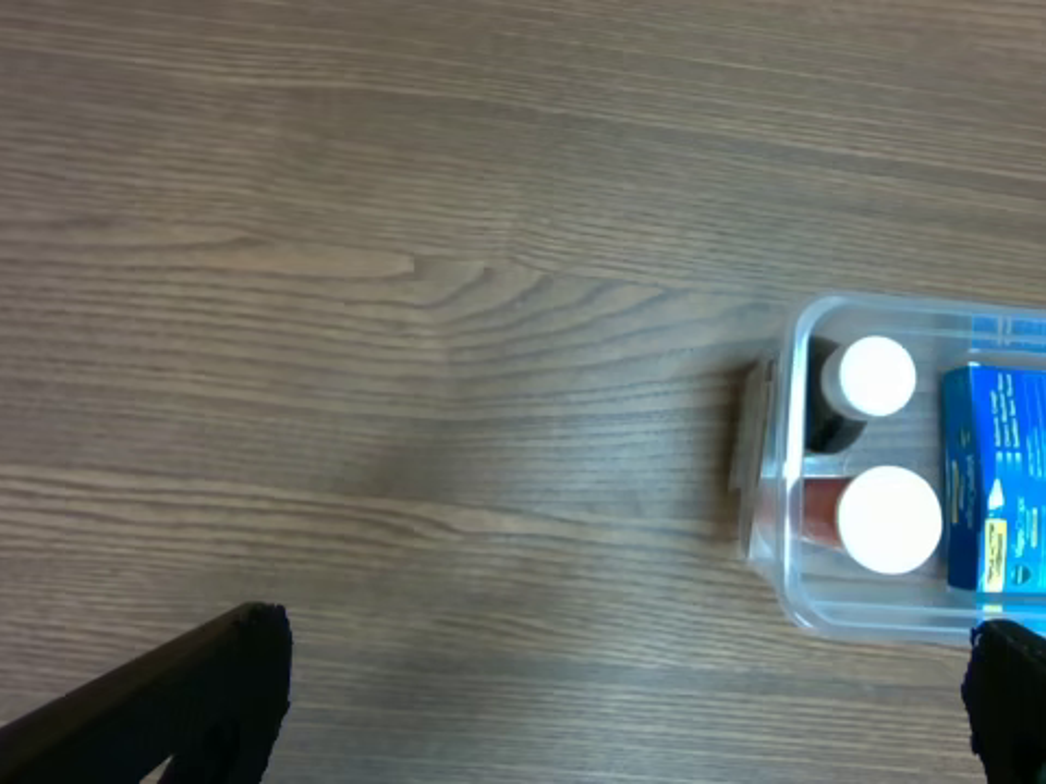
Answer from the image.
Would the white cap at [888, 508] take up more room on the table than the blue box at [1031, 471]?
No.
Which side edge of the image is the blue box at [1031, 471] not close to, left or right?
Left.
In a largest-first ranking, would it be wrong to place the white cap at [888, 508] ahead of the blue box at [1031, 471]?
Yes.
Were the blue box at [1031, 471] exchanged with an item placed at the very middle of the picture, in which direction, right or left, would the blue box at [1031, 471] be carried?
Left.
